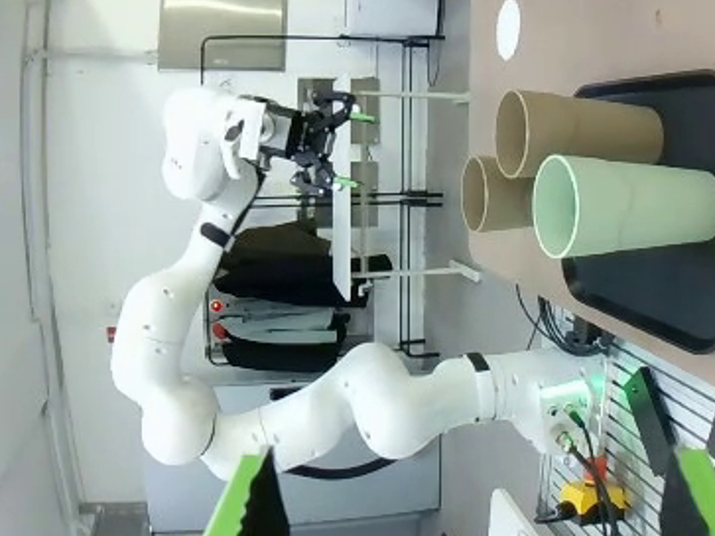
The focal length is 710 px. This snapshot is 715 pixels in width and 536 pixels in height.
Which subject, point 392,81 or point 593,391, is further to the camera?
point 392,81

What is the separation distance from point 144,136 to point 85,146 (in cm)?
40.2

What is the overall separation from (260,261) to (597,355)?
3.243 m

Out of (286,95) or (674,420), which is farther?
(286,95)

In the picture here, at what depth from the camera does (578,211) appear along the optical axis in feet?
1.735

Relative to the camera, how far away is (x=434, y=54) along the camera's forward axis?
169.46 inches

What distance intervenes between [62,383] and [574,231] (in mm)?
4617

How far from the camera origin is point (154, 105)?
14.029 ft

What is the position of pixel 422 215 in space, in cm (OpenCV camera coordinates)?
(40.7, -32.9, 441.7)

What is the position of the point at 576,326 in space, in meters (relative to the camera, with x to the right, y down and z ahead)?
(0.353, 0.095, 1.102)

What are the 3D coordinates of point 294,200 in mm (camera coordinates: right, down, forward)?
(-394, -419, 4340)

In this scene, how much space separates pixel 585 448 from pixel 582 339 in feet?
0.582

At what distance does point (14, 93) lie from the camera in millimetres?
3768

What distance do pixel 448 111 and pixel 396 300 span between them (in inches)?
48.46

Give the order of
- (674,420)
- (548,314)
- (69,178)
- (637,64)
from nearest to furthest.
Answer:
(637,64) < (674,420) < (548,314) < (69,178)

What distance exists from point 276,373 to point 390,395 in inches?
131.13

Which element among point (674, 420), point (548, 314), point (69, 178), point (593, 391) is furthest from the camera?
point (69, 178)

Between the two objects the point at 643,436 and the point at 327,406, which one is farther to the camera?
the point at 327,406

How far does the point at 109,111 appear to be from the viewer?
425.2 cm

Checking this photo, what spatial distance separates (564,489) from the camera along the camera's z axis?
3.473 ft

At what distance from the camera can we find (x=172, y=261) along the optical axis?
4455 mm

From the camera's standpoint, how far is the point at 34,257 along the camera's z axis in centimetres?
411.9

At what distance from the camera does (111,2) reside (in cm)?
413.8
